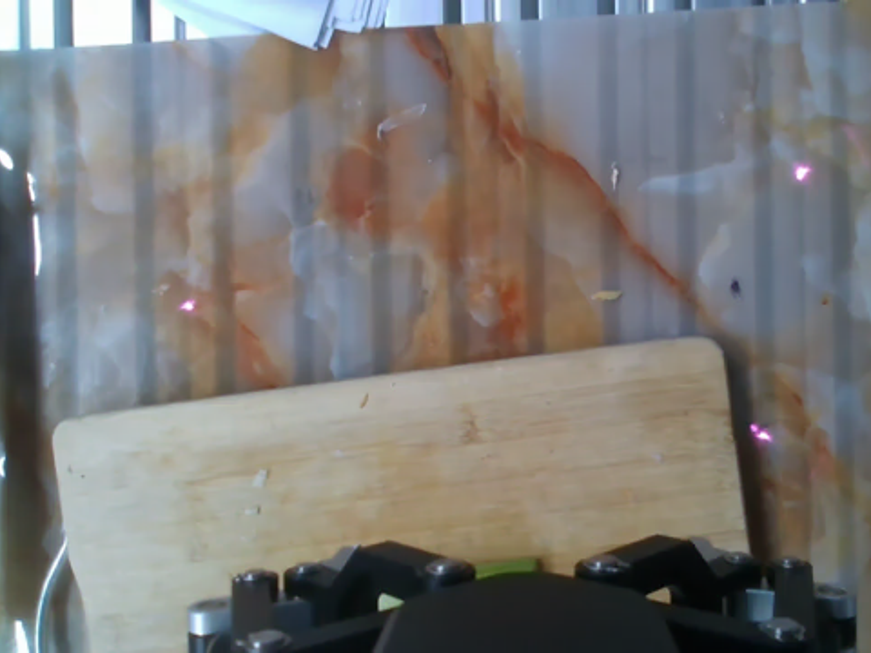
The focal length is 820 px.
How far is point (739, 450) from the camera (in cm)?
42.2
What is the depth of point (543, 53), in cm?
42.0
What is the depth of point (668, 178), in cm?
42.1
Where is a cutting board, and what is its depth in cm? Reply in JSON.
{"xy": [409, 481], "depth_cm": 40.0}
